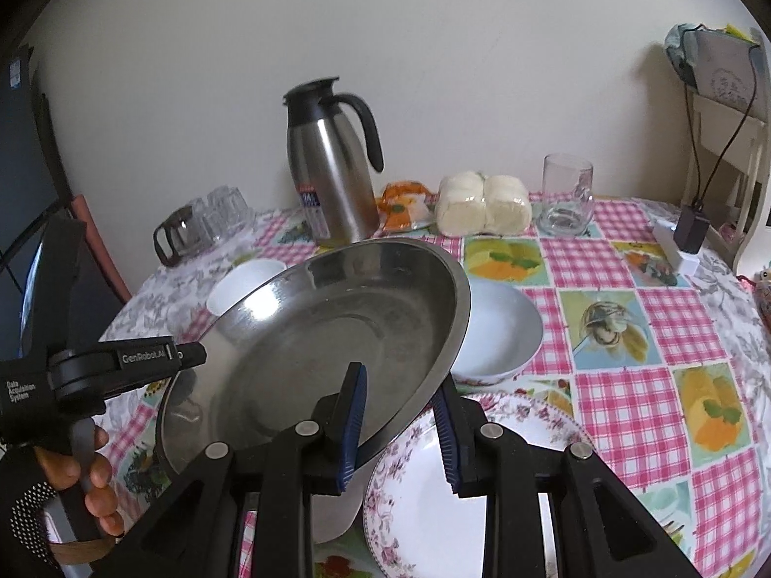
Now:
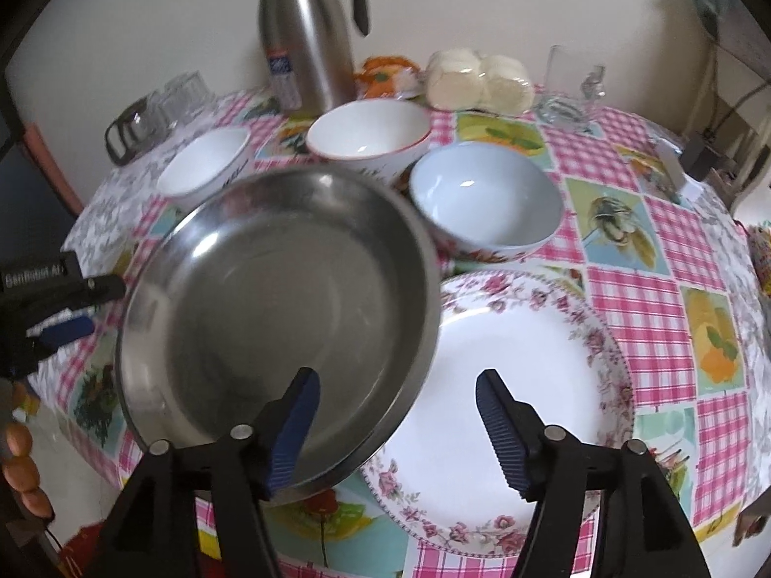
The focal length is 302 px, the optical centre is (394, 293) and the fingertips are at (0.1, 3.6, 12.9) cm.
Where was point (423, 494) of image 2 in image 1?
[418, 566]
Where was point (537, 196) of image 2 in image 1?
[523, 321]
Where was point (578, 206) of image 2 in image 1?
[570, 318]
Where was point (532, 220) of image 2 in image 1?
[520, 344]
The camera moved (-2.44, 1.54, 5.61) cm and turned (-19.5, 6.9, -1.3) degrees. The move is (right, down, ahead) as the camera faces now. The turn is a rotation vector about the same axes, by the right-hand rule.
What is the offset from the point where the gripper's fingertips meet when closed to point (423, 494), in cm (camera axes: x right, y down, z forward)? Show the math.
In image 1: (418, 566)
Lens distortion: too large to triangulate
Depth by eye ≈ 14.5 cm
Right of the camera ≈ 1.6 cm
Down from the camera ≈ 11.5 cm
Offset = (right, down, depth) − fingertips = (1.6, 11.5, 14.5) − (0.1, 3.6, 12.9) = (1.5, 7.9, 1.6) cm
Between the fingers? no
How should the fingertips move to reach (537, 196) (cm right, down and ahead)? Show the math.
In image 1: (523, 321)
Lens distortion: too large to triangulate
Depth by eye ≈ 21.3 cm
Right of the camera ≈ 11.4 cm
Down from the camera ≈ -7.7 cm
Offset = (right, down, depth) − fingertips = (11.4, -7.7, 21.3) − (0.1, 3.6, 12.9) = (11.3, -11.3, 8.4) cm
Between the fingers? no
